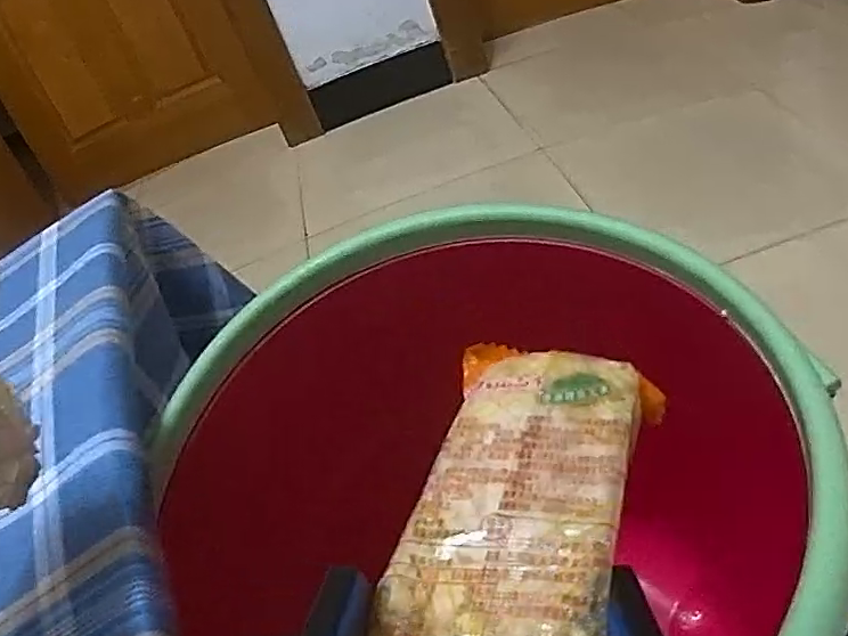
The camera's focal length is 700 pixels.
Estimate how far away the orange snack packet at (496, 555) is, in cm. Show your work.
Actual size ≈ 3.9 cm
Edge pixels: (397, 544), (612, 569)
Size in pixels = √((612 − 397)² + (569 − 544)²) = 216 px
Distance from the camera = focal length × actual size / size in pixels = 700 × 3.9 / 216 = 12.6 cm
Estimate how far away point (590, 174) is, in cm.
121.9
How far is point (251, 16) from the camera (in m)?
1.385
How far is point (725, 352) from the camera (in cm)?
22.2
